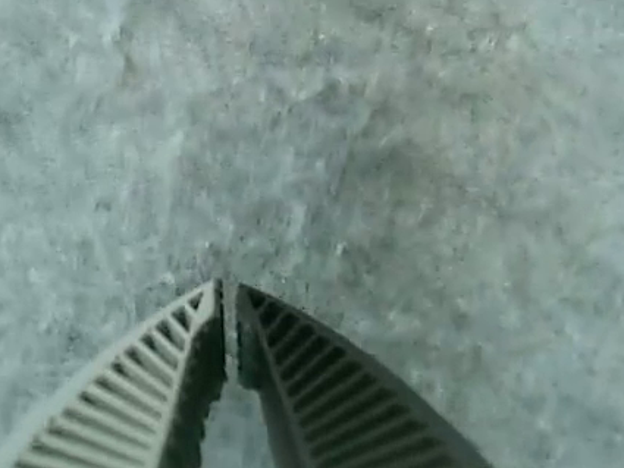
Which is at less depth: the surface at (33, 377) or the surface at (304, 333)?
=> surface at (304, 333)
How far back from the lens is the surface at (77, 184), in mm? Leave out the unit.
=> 151
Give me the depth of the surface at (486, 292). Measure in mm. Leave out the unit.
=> 170
